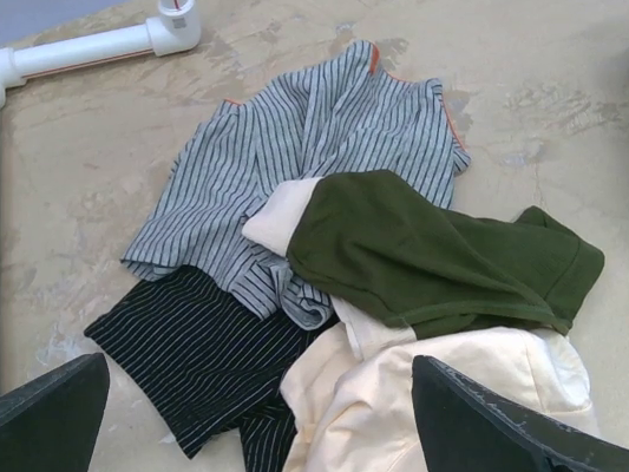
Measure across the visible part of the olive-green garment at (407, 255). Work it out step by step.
Real size ≈ 20.2 cm
Edge pixels: (296, 228), (583, 298)
Size in pixels = √((583 − 296)² + (298 − 228)²) = 295 px
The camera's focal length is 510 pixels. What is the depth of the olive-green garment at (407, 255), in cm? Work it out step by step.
Distance = focal length × real size ÷ size in pixels = 510 × 20.2 ÷ 295 = 34.9 cm
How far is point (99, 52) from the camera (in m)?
0.477
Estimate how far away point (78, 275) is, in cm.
41.1
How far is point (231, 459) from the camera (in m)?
0.351
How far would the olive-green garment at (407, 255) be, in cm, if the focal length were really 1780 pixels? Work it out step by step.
Distance = focal length × real size ÷ size in pixels = 1780 × 20.2 ÷ 295 = 121.9 cm
